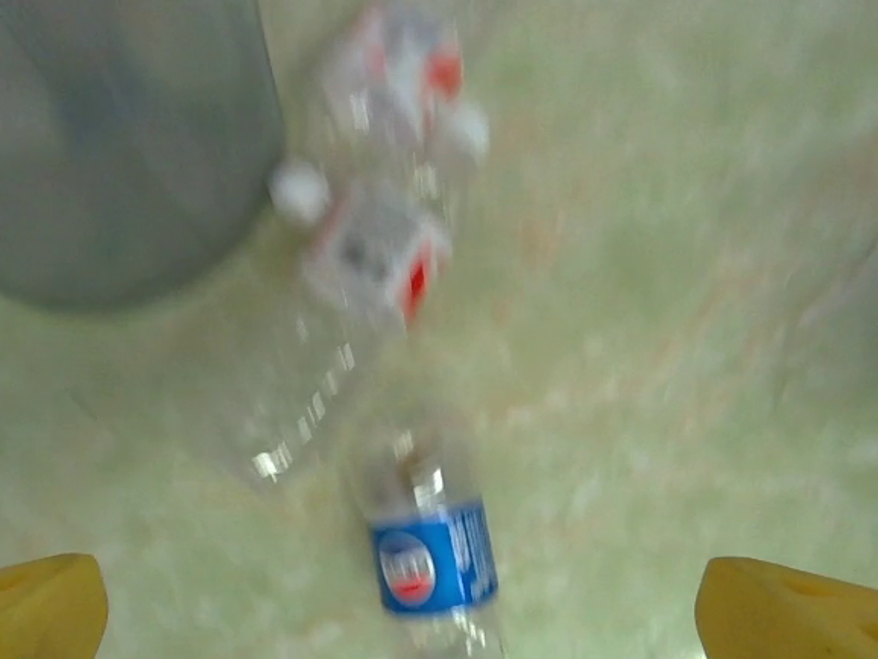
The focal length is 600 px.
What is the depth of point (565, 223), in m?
0.352
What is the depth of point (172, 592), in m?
0.308
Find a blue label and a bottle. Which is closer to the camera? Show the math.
Blue label: pixel (433, 561), depth ≈ 25.0 cm
Bottle: pixel (420, 501), depth ≈ 28.0 cm
Depths: 25.0 < 28.0
Closer: blue label
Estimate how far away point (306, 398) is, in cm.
33.0
